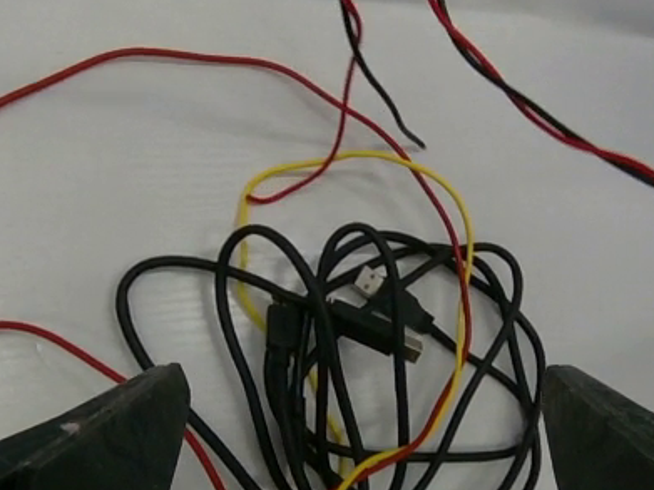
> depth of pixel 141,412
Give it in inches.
4.9 inches
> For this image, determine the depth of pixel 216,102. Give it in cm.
32.2 centimeters
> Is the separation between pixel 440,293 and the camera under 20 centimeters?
No
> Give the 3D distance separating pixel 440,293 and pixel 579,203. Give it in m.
0.125 meters
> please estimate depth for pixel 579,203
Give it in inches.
15.8 inches
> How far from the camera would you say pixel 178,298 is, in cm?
29.4 centimeters
